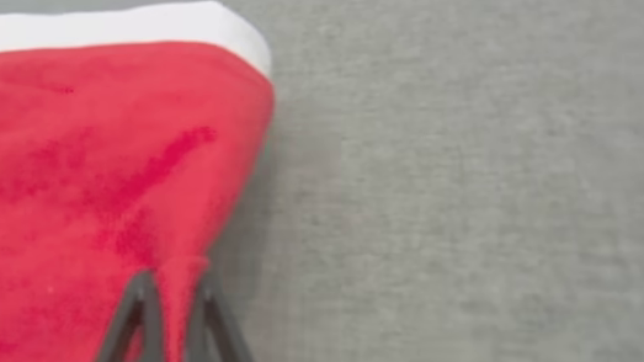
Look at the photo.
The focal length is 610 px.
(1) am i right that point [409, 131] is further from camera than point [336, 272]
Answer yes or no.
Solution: Yes
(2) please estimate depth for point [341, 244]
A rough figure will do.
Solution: 6 inches
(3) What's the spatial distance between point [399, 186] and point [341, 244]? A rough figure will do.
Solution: 1 inch
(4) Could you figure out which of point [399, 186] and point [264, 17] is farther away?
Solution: Point [264, 17]
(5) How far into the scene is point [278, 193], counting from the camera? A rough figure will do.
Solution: 6 inches
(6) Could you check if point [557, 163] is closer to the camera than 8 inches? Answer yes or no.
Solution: Yes
